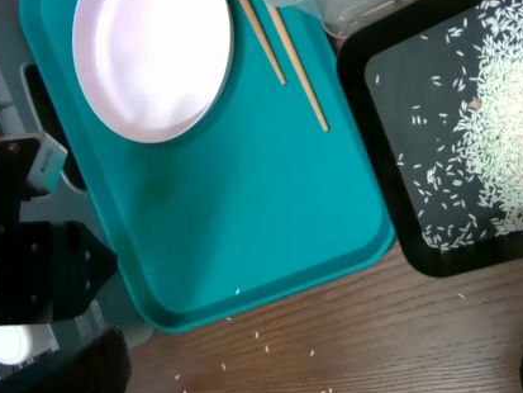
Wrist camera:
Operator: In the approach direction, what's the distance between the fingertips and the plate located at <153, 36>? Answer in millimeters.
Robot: Roughly 351 millimeters.
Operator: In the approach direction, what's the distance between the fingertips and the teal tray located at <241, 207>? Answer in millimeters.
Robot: Roughly 277 millimeters.
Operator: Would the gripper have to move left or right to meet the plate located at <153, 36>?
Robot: Left!
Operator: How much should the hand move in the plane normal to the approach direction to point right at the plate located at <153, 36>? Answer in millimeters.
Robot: The in-plane displacement from the gripper axis to the plate located at <153, 36> amounts to 166 millimeters left and 49 millimeters up.
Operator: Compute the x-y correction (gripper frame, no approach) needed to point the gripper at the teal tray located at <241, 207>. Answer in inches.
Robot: The gripper should go 3.1 inches left and 3.9 inches down.
